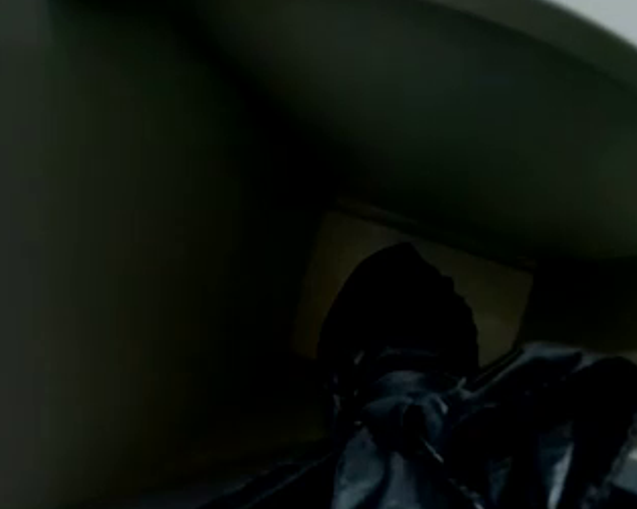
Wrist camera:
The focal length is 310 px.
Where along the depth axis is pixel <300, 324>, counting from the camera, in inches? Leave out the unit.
14.6
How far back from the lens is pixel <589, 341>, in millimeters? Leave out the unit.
188
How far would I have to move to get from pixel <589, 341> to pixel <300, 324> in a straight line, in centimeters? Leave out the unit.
30.9
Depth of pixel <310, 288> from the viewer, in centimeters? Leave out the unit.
36.8
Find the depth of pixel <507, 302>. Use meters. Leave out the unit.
0.319
